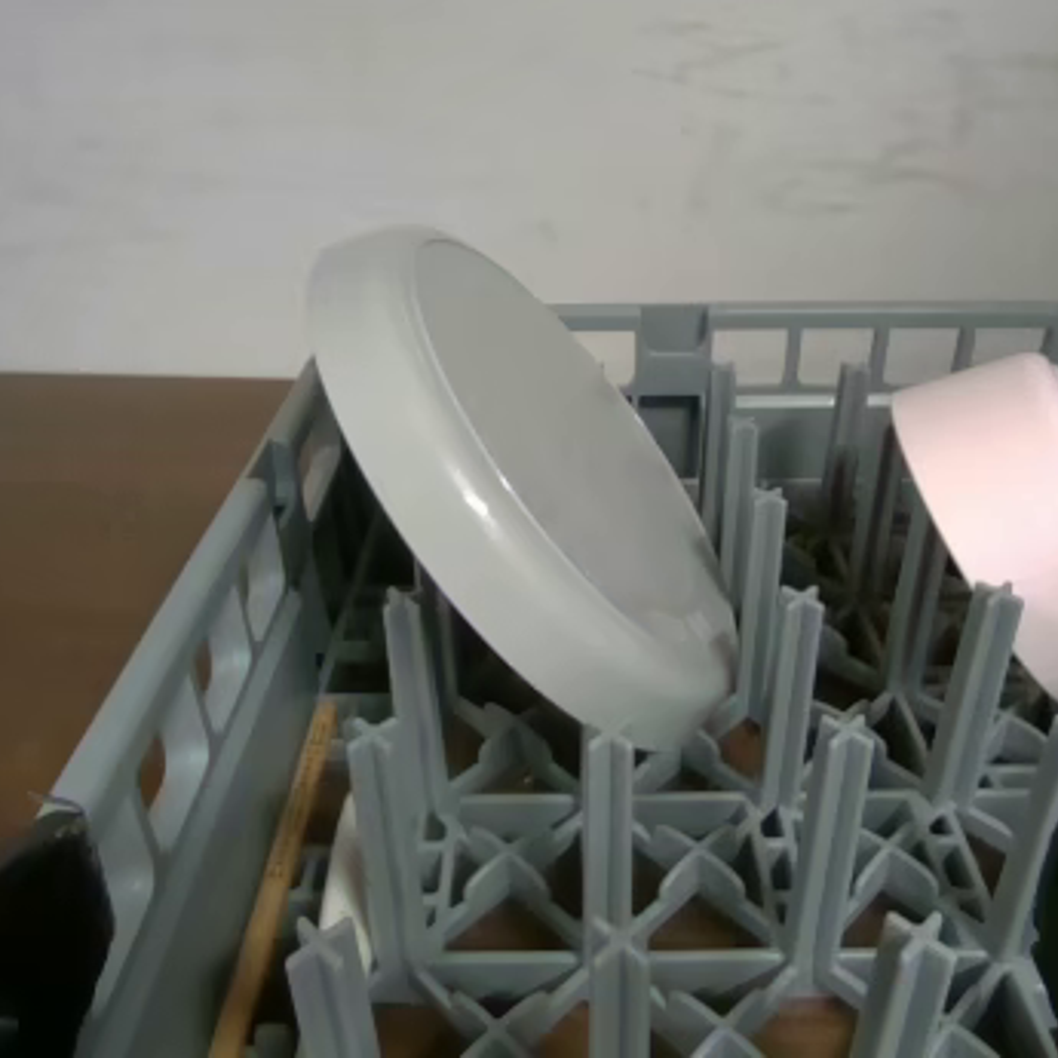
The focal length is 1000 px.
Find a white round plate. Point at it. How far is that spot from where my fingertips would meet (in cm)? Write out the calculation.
Where the fingertips would meet: pixel (571, 870), depth: about 9.5 cm
White round plate: pixel (525, 479), depth: about 25.0 cm
Forward = object depth - fingertip depth = 25.0 - 9.5 = 15.5 cm
Right of the fingertips: about -1.2 cm
Down from the fingertips: about -4.1 cm
Straight-line distance = sqrt(forward^2 + right^2 + down^2) = sqrt(15.5^2 + (-1.2)^2 + (-4.1)^2) = 16.1 cm
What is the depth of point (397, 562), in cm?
42.4
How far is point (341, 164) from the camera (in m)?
0.58
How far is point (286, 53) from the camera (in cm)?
55.1
